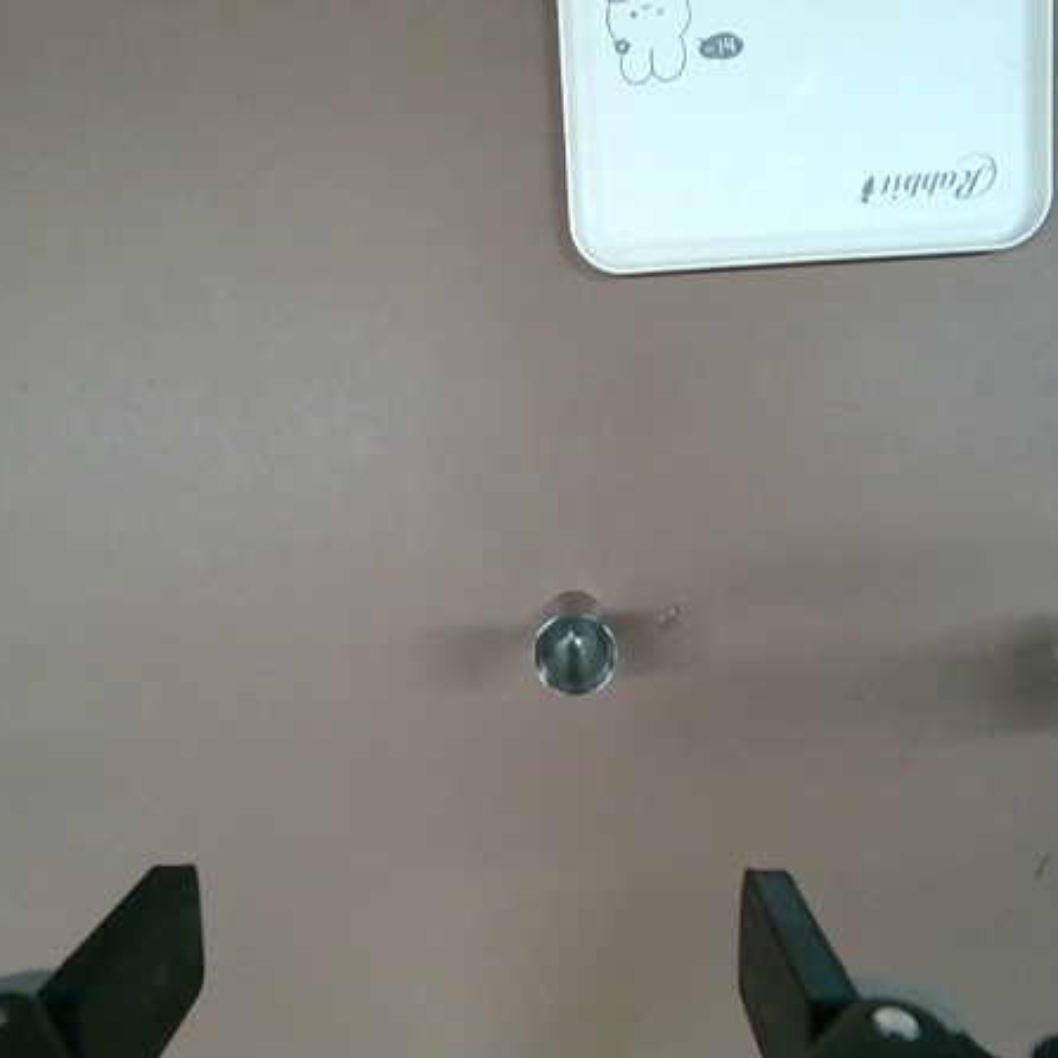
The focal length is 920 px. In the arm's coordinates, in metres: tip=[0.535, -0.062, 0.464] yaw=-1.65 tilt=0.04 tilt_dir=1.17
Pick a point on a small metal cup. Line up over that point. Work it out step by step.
Small metal cup: pixel (571, 649)
Spot straight below the gripper: (537, 640)
Error right in the image ≈ 0.018 m
Error up in the image ≈ -0.005 m
Image right, in the arm's axes = (cos(yaw), sin(yaw)) = (cos(-1.65), sin(-1.65)) = (-0.079, -0.997)
Image up, in the arm's axes = (-sin(yaw), cos(yaw)) = (0.997, -0.079)
Move = error right × image right + error up × image up = 0.018 × (-0.079, -0.997) + (-0.005) × (0.997, -0.079) = (-0.006, -0.018) m
Goal = tip + move = (0.535, -0.062) + (-0.006, -0.018) = (0.529, -0.080) m
Length of the move = √((-0.006)² + (-0.018)²) = 0.019 m
Lined up before moving (within 0.02 m)? 0.019 < 0.02, so yes
